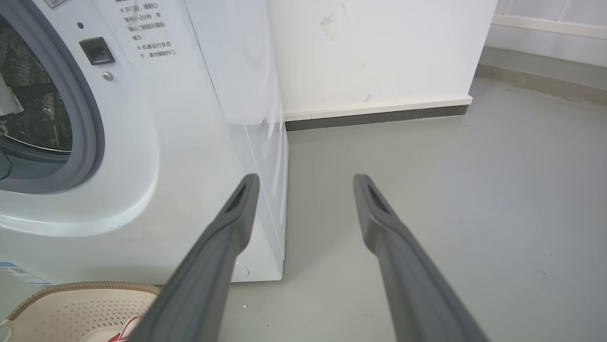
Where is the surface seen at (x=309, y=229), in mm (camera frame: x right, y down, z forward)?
(15, 150, 620)

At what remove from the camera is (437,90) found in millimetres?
838

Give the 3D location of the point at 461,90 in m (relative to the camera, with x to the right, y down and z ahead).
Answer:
(0.564, -0.288, 0.839)

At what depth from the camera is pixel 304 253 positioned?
572mm

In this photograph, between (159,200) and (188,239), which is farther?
(188,239)

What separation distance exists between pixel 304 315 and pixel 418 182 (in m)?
0.470

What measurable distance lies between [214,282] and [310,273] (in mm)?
511

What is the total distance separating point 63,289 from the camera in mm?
391

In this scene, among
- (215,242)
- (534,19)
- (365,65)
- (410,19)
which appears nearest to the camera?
(215,242)

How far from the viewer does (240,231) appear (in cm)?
8.4

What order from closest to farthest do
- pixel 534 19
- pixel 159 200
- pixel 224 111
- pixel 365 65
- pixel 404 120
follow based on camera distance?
pixel 224 111 < pixel 159 200 < pixel 365 65 < pixel 404 120 < pixel 534 19

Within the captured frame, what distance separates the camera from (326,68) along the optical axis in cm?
79.3

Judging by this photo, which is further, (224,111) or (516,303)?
(516,303)

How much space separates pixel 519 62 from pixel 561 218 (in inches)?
35.33

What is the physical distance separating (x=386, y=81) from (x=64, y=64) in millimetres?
820

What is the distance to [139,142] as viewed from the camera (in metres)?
0.275

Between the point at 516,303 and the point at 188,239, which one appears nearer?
the point at 188,239

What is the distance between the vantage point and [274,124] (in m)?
0.574

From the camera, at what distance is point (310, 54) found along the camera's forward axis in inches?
30.14

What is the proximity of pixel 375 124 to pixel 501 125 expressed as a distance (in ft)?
1.461

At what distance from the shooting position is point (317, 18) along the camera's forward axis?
69.3 cm

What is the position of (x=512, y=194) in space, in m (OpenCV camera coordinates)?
(0.564, 0.064, 0.628)

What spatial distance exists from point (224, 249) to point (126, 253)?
17.93 inches
